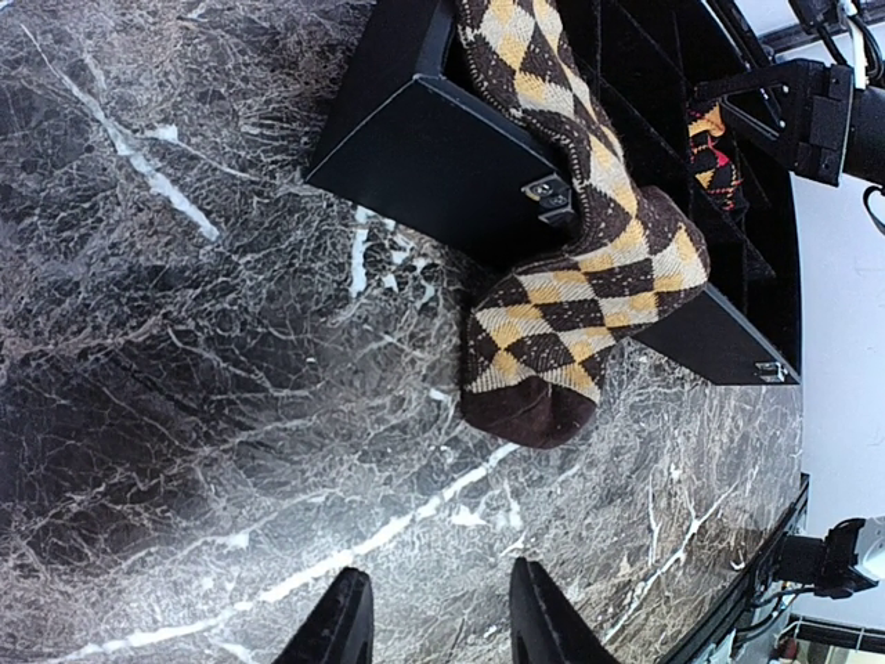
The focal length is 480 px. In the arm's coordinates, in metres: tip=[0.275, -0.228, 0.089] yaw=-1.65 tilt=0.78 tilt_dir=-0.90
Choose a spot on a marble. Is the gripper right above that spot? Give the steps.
Marble: pixel (231, 425)
Going straight down, the gripper lands at: (310, 504)
Offset right in the image ≈ -0.026 m
Offset up in the image ≈ 0.029 m
Image right, in the arm's axes = (cos(yaw), sin(yaw)) = (cos(-1.65), sin(-1.65)) = (-0.079, -0.997)
Image up, in the arm's axes = (-sin(yaw), cos(yaw)) = (0.997, -0.079)
Move = offset right × image right + offset up × image up = -0.026 × (-0.079, -0.997) + 0.029 × (0.997, -0.079) = (0.031, 0.024) m
Target = tip + move = (0.275, -0.228) + (0.031, 0.024) = (0.306, -0.204) m
Length of the move = √(0.031² + 0.024²) = 0.039 m
Lined up (within 0.02 m)? 0.039 ≥ 0.02, so no
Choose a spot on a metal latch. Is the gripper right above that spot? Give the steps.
Metal latch: pixel (551, 192)
Going straight down, the gripper lands at: (310, 504)
Offset right in the image ≈ 0.046 m
Offset up in the image ≈ 0.097 m
Image right, in the arm's axes = (cos(yaw), sin(yaw)) = (cos(-1.65), sin(-1.65)) = (-0.079, -0.997)
Image up, in the arm's axes = (-sin(yaw), cos(yaw)) = (0.997, -0.079)
Move = offset right × image right + offset up × image up = 0.046 × (-0.079, -0.997) + 0.097 × (0.997, -0.079) = (0.093, -0.054) m
Target = tip + move = (0.275, -0.228) + (0.093, -0.054) = (0.368, -0.282) m
Length of the move = √(0.093² + (-0.054)²) = 0.108 m
Lined up (within 0.02 m)? 0.108 ≥ 0.02, so no
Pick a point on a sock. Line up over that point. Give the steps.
Sock: pixel (542, 332)
Going straight down, the gripper lands at: (310, 504)
Offset right in the image ≈ 0.096 m
Offset up in the image ≈ 0.062 m
Image right, in the arm's axes = (cos(yaw), sin(yaw)) = (cos(-1.65), sin(-1.65)) = (-0.079, -0.997)
Image up, in the arm's axes = (-sin(yaw), cos(yaw)) = (0.997, -0.079)
Move = offset right × image right + offset up × image up = 0.096 × (-0.079, -0.997) + 0.062 × (0.997, -0.079) = (0.054, -0.101) m
Target = tip + move = (0.275, -0.228) + (0.054, -0.101) = (0.329, -0.329) m
Length of the move = √(0.054² + (-0.101)²) = 0.115 m
Already lined up (within 0.02 m)? 0.115 ≥ 0.02, so no
